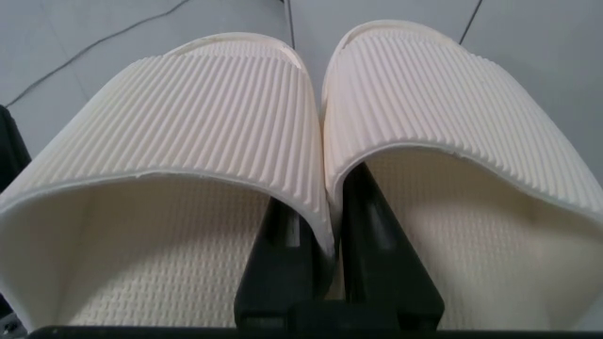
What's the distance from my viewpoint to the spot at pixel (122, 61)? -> 1.025m
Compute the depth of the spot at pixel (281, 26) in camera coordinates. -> 0.950m
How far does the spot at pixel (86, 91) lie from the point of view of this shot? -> 0.981m
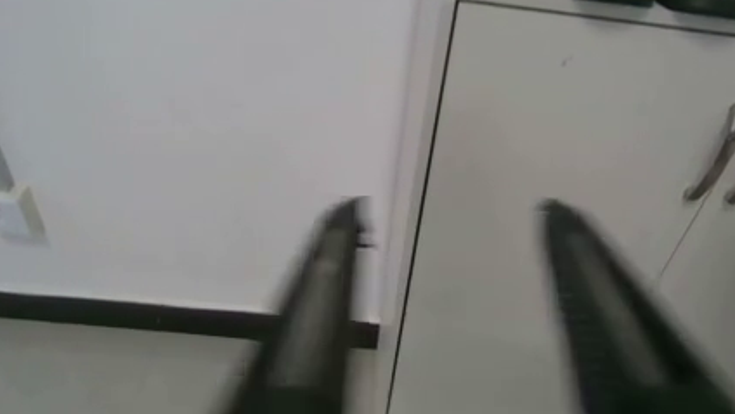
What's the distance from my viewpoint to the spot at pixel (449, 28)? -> 0.384m
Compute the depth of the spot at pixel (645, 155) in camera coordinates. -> 0.446m
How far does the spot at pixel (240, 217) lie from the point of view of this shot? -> 0.872m
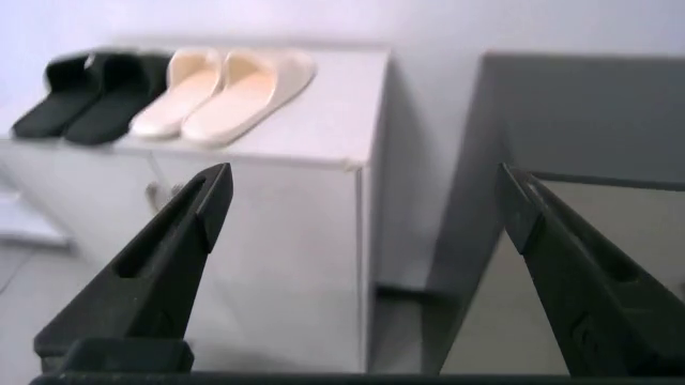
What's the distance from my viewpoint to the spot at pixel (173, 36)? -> 0.625m
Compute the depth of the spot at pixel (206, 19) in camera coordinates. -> 0.599m
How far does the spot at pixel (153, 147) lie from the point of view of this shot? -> 0.419m
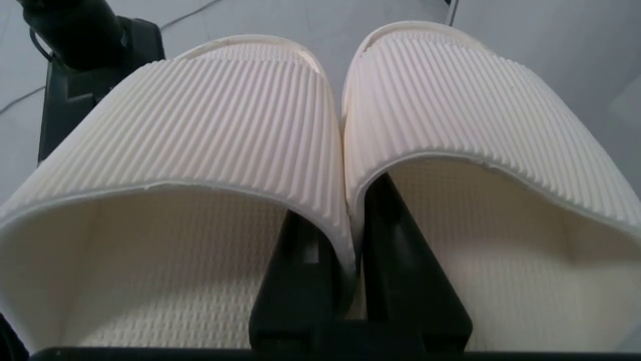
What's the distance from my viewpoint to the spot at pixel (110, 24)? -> 0.363m
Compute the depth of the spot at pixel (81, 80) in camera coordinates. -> 0.371m
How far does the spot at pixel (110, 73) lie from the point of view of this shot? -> 0.379m
